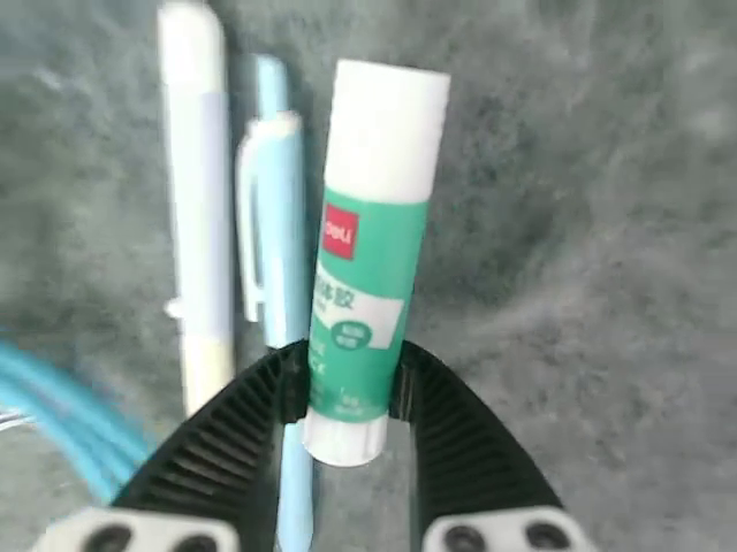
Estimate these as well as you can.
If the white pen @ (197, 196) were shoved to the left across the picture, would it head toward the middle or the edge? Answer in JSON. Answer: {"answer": "the edge"}
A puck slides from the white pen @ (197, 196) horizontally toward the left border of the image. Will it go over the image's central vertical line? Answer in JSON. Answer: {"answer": "no"}
